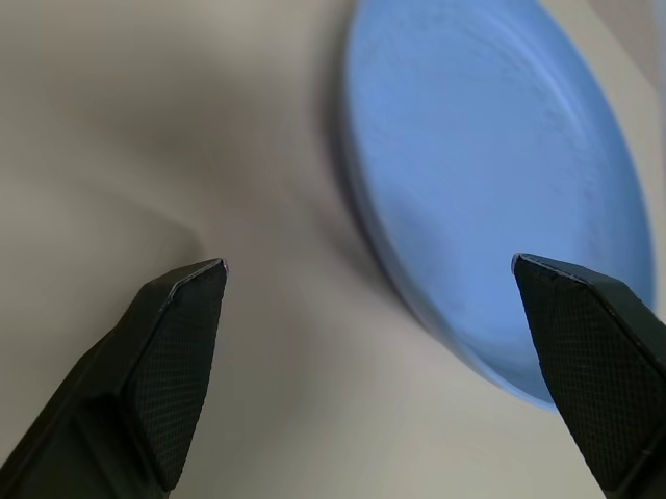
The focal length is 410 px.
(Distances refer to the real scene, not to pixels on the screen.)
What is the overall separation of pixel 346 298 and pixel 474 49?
0.146m

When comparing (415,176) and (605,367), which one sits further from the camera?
(415,176)

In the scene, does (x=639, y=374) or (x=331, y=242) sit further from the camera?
(x=331, y=242)

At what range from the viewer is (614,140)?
23.8cm

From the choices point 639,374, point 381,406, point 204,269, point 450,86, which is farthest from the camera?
point 450,86

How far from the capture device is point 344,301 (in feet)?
0.444

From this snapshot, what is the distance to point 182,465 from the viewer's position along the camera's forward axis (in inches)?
2.85

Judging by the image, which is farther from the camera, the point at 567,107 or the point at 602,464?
the point at 567,107

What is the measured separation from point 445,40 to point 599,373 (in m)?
0.167

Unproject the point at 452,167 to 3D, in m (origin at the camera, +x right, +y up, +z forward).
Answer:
(0.052, 0.034, 0.171)

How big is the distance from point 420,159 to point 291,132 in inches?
2.07

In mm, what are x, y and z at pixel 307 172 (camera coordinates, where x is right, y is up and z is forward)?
(-7, 27, 142)

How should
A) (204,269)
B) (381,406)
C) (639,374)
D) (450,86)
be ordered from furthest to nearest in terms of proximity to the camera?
1. (450,86)
2. (381,406)
3. (204,269)
4. (639,374)

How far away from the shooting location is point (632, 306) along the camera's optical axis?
2.68 inches

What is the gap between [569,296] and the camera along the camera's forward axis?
78 mm

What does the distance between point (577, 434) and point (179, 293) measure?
0.077 meters

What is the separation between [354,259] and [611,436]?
8.9 cm

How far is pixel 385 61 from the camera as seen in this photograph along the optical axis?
0.160 meters

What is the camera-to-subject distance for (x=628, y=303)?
0.069 metres

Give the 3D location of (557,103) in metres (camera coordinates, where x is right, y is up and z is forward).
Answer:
(0.130, 0.083, 0.230)

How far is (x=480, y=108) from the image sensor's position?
19.3 cm

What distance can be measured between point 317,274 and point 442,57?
0.121m

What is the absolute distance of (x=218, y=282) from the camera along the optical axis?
94 millimetres
